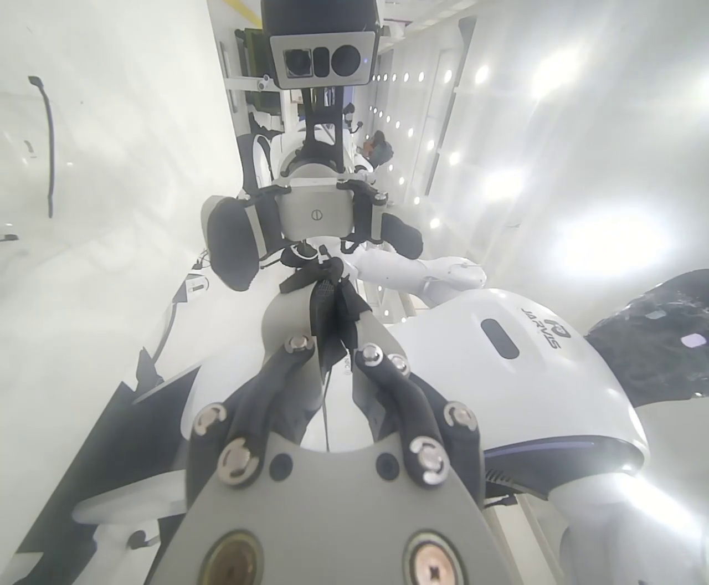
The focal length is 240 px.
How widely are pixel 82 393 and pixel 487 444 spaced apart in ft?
1.43

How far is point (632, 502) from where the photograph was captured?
26.6 cm

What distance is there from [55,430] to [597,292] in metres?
4.21

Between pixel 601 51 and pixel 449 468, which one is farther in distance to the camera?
pixel 601 51

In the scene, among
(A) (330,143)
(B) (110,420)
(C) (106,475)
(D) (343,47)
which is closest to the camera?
(D) (343,47)

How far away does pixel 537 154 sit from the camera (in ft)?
11.08

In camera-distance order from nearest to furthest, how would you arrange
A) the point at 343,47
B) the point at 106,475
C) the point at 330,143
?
the point at 343,47, the point at 330,143, the point at 106,475

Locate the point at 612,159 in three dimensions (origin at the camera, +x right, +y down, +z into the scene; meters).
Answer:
(2.959, -1.430, 2.683)

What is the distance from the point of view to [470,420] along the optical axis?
0.07 m

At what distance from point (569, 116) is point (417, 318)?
14.032 ft

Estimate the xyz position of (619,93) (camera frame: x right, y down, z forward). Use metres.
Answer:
(2.943, -2.085, 2.603)

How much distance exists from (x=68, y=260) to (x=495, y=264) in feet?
15.64

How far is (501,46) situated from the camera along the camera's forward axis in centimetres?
373.4

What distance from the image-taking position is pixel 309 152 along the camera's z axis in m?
0.23

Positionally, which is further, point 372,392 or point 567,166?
point 567,166

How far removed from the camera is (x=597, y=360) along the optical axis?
13.31 inches

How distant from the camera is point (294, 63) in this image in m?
0.15

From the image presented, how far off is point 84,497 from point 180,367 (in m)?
1.17

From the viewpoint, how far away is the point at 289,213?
19.1cm

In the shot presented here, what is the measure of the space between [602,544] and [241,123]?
3102mm

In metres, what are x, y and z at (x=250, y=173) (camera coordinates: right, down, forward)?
(-0.774, -1.002, 2.112)

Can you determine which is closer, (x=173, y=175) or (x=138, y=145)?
(x=138, y=145)

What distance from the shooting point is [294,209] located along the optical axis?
0.620 ft
